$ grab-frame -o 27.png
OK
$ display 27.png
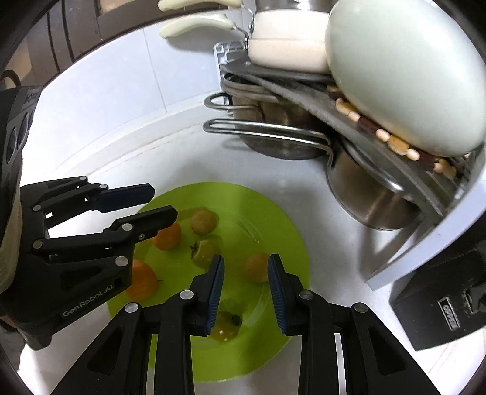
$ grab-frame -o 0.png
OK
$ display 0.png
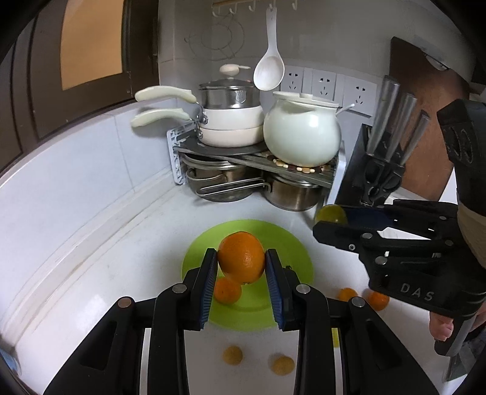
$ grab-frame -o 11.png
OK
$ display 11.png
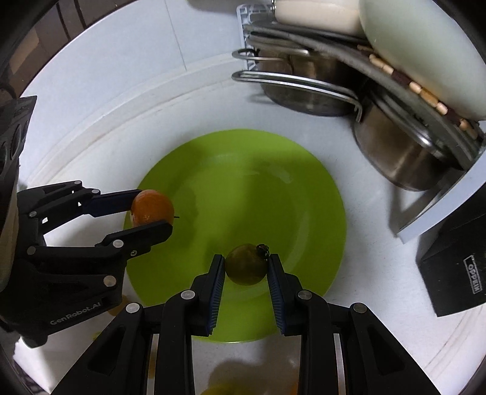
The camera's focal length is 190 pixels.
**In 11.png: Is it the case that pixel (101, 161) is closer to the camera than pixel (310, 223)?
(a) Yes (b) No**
(b) No

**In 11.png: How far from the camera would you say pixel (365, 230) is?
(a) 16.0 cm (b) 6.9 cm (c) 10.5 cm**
(a) 16.0 cm

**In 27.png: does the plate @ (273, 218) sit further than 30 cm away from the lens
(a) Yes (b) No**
(b) No

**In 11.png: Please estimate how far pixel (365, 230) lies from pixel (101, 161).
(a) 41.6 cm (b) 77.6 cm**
(a) 41.6 cm

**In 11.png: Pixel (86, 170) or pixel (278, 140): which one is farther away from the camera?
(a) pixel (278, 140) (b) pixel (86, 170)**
(b) pixel (86, 170)

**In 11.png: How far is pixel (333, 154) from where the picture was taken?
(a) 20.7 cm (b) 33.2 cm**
(a) 20.7 cm

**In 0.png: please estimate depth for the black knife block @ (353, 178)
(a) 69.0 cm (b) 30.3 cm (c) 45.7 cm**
(b) 30.3 cm

